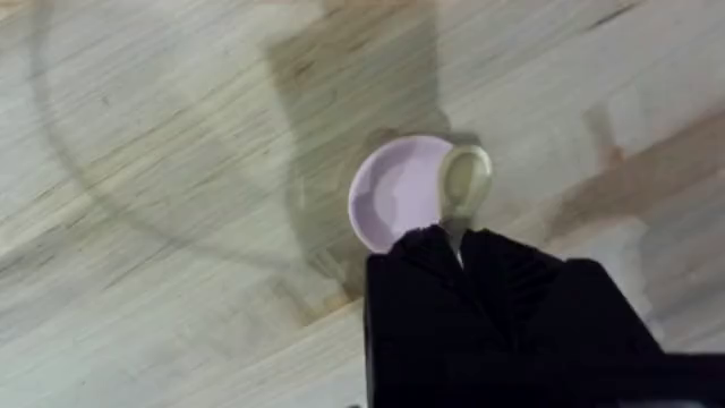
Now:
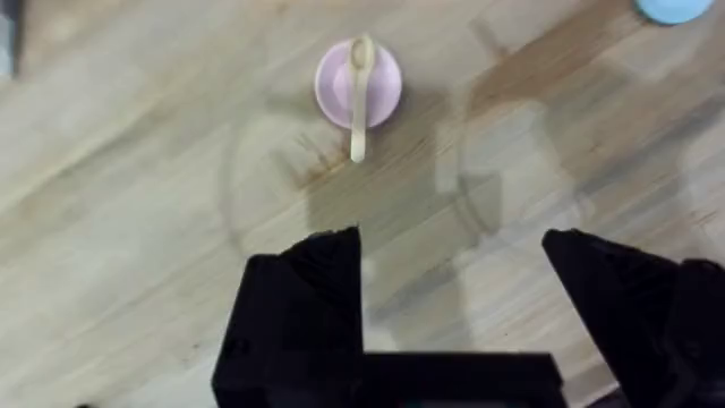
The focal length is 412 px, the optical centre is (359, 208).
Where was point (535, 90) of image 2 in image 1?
[641, 205]
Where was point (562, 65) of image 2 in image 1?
[684, 175]
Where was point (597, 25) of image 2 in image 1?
out of view
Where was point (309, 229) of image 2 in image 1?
[316, 369]
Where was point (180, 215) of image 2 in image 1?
[124, 361]
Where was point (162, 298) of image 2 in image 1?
out of view
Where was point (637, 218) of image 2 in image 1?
[701, 342]
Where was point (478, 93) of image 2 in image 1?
[570, 207]
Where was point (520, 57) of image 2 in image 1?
[637, 163]
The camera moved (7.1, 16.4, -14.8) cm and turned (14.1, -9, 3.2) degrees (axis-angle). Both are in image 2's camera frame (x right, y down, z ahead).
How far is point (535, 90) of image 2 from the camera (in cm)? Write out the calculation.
In image 1: (641, 205)
Lens distortion: small
Corrected for the turn = (641, 205) rotated by (-14.1, 9, -3.2) degrees = (761, 295)
Disparity in x = 761 - 535 = 226 px
Pixels from centre = 761 - 359 = 402 px
Depth = (focal length × move right - pixels from centre × move ahead) / disparity = (412 × 7.1 - 402 × (-14.8)) / 226 = (2925.2 - (-5949.6)) / 226 = 8874.8 / 226 = 39.3 cm
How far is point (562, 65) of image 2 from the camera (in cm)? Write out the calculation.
In image 1: (684, 175)
Lens distortion: small
Corrected for the turn = (684, 175) rotated by (-14.1, 9, -3.2) degrees = (807, 257)
Disparity in x = 807 - 562 = 245 px
Pixels from centre = 807 - 359 = 448 px
Depth = (focal length × move right - pixels from centre × move ahead) / disparity = (412 × 7.1 - 448 × (-14.8)) / 245 = (2925.2 - (-6630.4)) / 245 = 9555.6 / 245 = 39.0 cm
